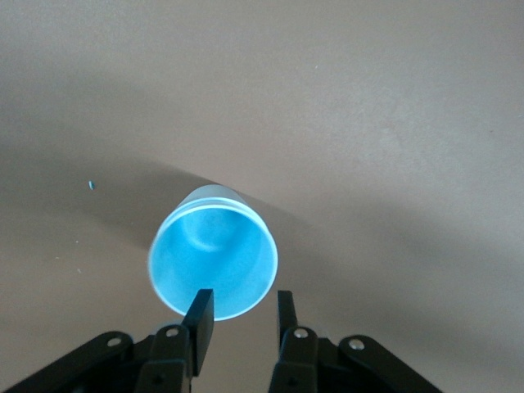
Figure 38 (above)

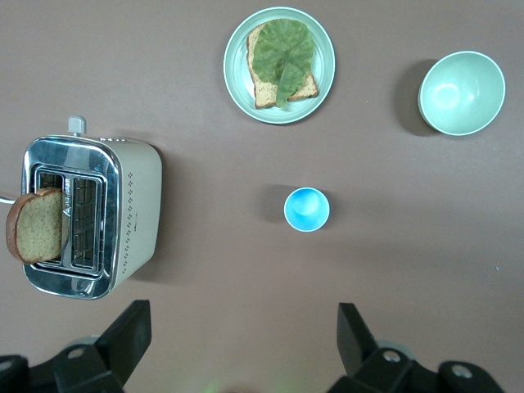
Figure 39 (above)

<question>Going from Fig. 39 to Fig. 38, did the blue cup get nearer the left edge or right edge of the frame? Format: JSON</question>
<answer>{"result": "left edge"}</answer>
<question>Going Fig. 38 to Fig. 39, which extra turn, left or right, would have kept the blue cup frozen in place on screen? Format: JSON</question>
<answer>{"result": "right"}</answer>
